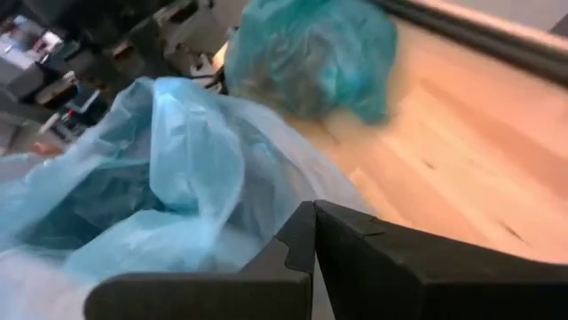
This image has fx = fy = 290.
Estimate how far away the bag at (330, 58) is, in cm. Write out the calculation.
Physical span ≈ 20.8 cm
Edge pixels: (227, 51), (392, 63)
Apparent span = √((392 - 227)² + (63 - 51)²) = 165 px
Depth = focal length × physical span / apparent span = 290 × 20.8 / 165 = 36.6 cm
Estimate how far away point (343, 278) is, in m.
0.072
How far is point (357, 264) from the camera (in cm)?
6.4
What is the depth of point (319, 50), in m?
0.336
